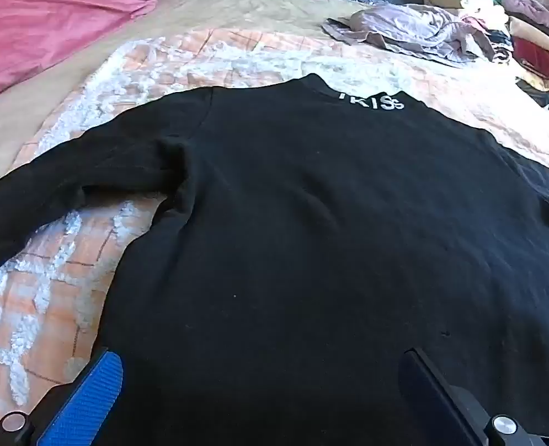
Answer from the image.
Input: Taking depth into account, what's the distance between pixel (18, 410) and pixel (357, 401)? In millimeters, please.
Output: ~189 millimeters
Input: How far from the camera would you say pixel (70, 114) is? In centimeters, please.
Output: The depth is 33.9 centimeters.
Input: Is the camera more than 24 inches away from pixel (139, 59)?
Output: no
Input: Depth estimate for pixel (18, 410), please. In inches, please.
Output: Roughly 5.2 inches.
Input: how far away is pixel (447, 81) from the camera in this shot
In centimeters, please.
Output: Roughly 57.1 centimeters from the viewpoint.
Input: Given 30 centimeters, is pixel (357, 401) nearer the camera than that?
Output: yes
